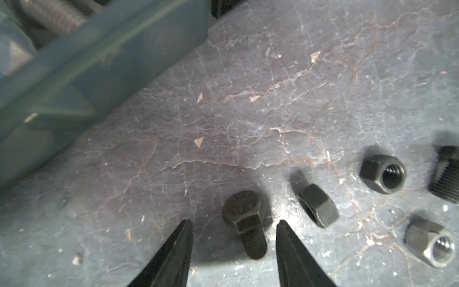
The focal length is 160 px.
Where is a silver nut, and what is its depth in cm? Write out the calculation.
Location: (383, 171)
Edges: (378, 191), (388, 155)
Size in pixels = sqrt((388 - 378)**2 + (191 - 155)**2) = 37 px
Physical size ~ 2.2 cm
Depth = focal length * physical size / size in pixels = 160 * 2.2 / 37 = 9.5 cm
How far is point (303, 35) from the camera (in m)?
0.100
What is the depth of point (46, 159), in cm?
8.6
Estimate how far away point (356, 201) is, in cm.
11.1
